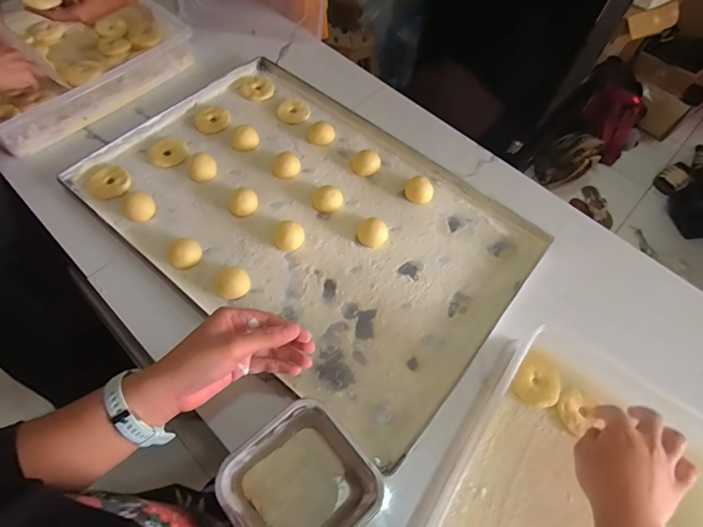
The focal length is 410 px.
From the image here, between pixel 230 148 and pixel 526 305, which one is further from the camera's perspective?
pixel 230 148

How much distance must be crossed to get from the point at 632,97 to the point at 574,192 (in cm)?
41.4

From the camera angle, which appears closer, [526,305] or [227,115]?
[526,305]

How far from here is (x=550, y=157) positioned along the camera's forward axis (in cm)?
166.3

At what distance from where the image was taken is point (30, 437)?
31.5cm

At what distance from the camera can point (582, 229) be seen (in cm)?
58.8

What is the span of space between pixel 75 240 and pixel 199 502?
372mm

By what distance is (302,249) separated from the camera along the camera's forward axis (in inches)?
22.78

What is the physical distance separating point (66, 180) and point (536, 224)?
693 millimetres

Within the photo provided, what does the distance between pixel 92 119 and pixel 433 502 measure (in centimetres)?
72.9

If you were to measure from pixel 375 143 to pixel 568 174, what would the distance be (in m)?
1.246

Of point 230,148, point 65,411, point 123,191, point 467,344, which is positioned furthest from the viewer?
point 230,148

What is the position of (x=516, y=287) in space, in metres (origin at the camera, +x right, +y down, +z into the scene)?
(0.226, 0.033, 0.566)

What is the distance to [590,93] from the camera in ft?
5.549

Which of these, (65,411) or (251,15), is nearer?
(65,411)

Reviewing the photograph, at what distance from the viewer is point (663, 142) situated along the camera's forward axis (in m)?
1.867

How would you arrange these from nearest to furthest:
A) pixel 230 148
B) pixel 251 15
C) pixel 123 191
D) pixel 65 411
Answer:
pixel 65 411, pixel 123 191, pixel 230 148, pixel 251 15

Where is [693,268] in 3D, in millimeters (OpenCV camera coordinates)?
(1326, 21, 1601)

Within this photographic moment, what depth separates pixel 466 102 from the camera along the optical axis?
94.3cm

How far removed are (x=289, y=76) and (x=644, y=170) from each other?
1716 millimetres

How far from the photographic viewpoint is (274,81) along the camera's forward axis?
0.740m

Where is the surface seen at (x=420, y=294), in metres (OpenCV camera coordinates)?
(0.093, 0.041, 0.557)

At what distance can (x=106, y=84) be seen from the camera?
25.42 inches
